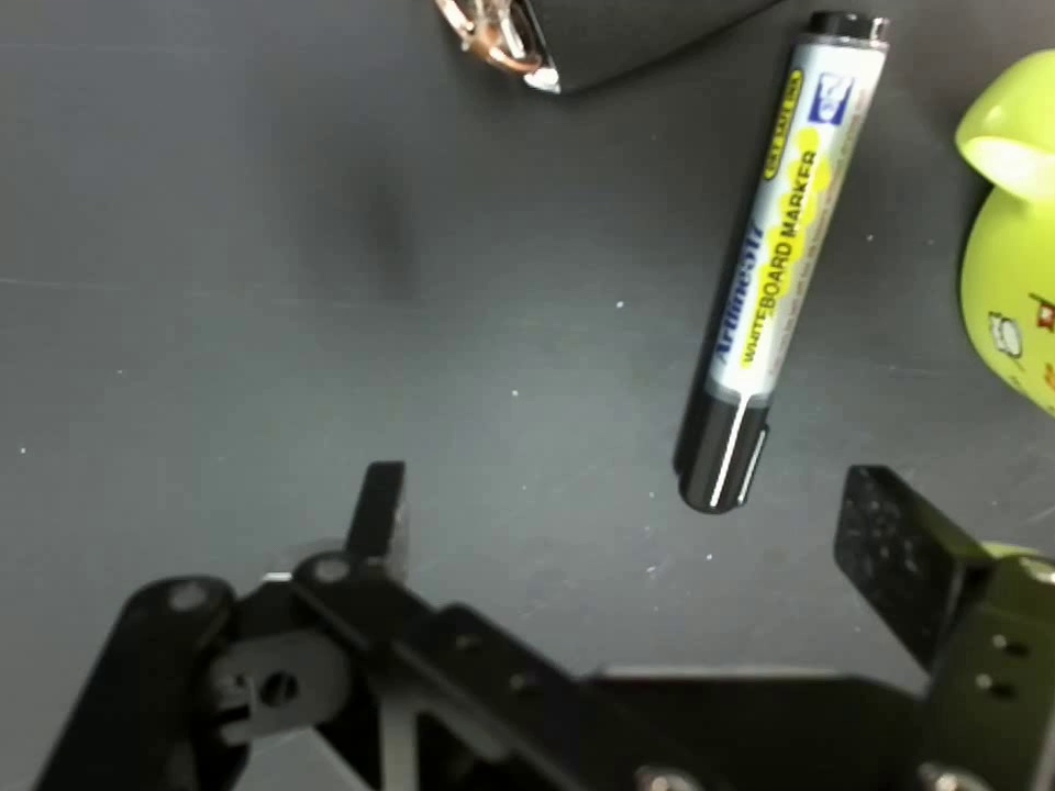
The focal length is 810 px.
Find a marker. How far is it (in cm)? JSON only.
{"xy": [788, 241], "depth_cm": 19.2}
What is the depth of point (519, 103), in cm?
19.9
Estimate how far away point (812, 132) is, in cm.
18.1
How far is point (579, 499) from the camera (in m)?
0.246
